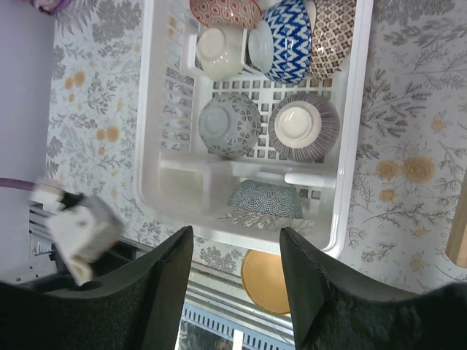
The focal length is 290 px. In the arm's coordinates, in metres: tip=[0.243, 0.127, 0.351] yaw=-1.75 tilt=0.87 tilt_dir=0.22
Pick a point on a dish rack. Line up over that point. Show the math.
Dish rack: at (185, 184)
Where the gripper would land: (316, 176)
Error right in the image: about -0.208 m
Error up in the image: about -0.020 m
Image right, in the arm's axes = (cos(yaw), sin(yaw)) = (cos(-1.75), sin(-1.75)) = (-0.178, -0.984)
Image up, in the arm's axes = (-sin(yaw), cos(yaw)) = (0.984, -0.178)
Move = error right * image right + error up * image up = -0.208 * (-0.178, -0.984) + (-0.020) * (0.984, -0.178) = (0.017, 0.208) m
Goal = tip + move = (0.243, 0.127) + (0.017, 0.208) = (0.260, 0.335) m
Distance to move = sqrt(0.017^2 + 0.208^2) = 0.209 m
Already lined up (within 0.02 m)? 0.209 >= 0.02, so no
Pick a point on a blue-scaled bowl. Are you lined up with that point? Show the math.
Blue-scaled bowl: at (279, 43)
Where the gripper would land: (316, 176)
Error right in the image: about -0.049 m
Error up in the image: about 0.173 m
Image right, in the arm's axes = (cos(yaw), sin(yaw)) = (cos(-1.75), sin(-1.75)) = (-0.178, -0.984)
Image up, in the arm's axes = (-sin(yaw), cos(yaw)) = (0.984, -0.178)
Move = error right * image right + error up * image up = -0.049 * (-0.178, -0.984) + 0.173 * (0.984, -0.178) = (0.179, 0.017) m
Goal = tip + move = (0.243, 0.127) + (0.179, 0.017) = (0.422, 0.144) m
Distance to move = sqrt(0.179^2 + 0.017^2) = 0.180 m
Lined up (within 0.02 m)? 0.180 >= 0.02, so no
